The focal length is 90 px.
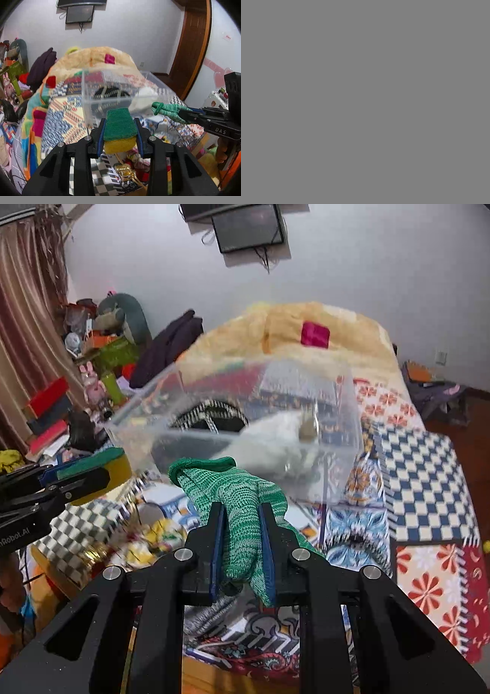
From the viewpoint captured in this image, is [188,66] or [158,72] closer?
[188,66]

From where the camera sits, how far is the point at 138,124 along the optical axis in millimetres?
101

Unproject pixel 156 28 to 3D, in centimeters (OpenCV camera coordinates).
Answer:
(69.8, -133.4, 133.9)

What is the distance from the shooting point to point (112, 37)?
127.3 cm

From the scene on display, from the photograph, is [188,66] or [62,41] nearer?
[62,41]

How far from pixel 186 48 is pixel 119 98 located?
218.1 centimetres

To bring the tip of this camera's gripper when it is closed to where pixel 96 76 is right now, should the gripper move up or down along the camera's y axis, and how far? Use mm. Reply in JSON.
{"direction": "up", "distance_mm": 106}

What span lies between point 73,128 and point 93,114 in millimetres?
64

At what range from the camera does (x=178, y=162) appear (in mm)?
47

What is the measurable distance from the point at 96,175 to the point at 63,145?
106 millimetres

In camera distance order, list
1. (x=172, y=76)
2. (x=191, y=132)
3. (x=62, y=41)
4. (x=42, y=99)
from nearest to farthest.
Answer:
1. (x=191, y=132)
2. (x=42, y=99)
3. (x=62, y=41)
4. (x=172, y=76)

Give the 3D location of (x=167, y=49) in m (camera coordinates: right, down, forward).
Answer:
(1.093, -1.102, 1.734)

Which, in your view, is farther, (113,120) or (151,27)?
(151,27)

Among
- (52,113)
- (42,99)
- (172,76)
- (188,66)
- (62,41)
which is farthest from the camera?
(172,76)

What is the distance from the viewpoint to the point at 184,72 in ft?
5.355

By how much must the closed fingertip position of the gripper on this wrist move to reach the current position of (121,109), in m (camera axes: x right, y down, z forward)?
(0.002, -0.017, 0.005)

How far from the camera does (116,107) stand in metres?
0.190

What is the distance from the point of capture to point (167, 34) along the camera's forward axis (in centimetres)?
147.3

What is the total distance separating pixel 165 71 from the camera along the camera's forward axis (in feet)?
7.060

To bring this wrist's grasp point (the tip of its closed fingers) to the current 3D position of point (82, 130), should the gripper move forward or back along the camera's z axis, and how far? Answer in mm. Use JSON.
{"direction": "forward", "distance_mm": 53}

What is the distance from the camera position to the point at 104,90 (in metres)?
0.262

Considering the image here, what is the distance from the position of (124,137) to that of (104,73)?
255mm

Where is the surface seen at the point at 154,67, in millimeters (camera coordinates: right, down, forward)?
(779, -684, 1954)

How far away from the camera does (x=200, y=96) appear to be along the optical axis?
902 mm

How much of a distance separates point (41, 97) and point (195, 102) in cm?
161.9

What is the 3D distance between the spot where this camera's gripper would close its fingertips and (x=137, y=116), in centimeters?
12.6

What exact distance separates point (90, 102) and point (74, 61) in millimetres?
593
